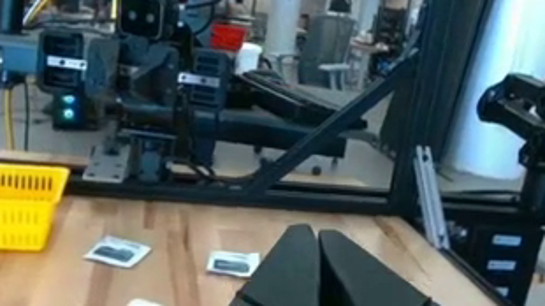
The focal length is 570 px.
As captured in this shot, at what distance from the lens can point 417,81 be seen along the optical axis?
76.4 centimetres

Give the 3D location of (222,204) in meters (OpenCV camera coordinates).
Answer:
(-0.063, 0.065, 0.711)

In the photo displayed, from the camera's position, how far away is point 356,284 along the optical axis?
0.081 meters

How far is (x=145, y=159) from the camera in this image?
0.717 m

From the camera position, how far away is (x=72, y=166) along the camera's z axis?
28.73 inches

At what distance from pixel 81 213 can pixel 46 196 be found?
0.042 metres

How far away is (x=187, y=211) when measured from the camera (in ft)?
2.227

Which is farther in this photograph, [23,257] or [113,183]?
[113,183]

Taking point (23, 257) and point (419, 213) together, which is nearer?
point (23, 257)

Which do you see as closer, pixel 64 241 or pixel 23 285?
pixel 23 285

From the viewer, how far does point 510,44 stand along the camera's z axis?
3.395 meters

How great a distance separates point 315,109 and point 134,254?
557 mm

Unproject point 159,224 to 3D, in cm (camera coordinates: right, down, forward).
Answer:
(-12.7, 7.9, 63.5)

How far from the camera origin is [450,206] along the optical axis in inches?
32.10

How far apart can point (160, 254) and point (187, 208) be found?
125mm

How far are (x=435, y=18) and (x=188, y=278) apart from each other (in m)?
0.469

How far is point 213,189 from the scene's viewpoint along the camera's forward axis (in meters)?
0.709

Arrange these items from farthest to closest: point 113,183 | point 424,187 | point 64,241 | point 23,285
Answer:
point 424,187
point 113,183
point 64,241
point 23,285

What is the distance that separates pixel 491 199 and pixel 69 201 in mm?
599

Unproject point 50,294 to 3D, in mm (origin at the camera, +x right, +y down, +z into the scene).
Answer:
(-185, 118, 472)

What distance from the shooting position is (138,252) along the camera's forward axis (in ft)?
1.840

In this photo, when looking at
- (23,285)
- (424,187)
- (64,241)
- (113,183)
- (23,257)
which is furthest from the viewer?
(424,187)

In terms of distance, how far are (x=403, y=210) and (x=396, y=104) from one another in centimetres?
15.1
